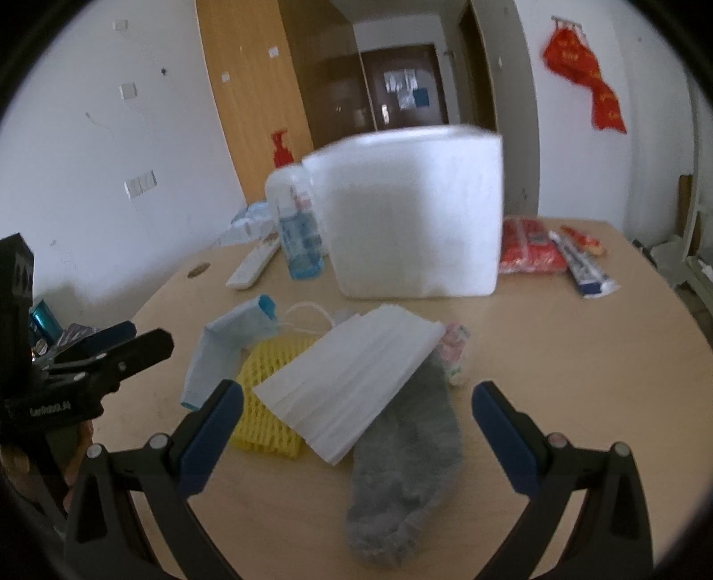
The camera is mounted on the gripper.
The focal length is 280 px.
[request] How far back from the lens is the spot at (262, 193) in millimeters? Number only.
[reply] 1650
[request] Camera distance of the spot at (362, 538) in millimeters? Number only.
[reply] 111
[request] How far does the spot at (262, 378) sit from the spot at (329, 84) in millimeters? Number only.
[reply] 2263
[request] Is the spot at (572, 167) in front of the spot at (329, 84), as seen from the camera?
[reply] Yes.
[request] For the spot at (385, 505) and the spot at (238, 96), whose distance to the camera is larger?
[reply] spot at (238, 96)
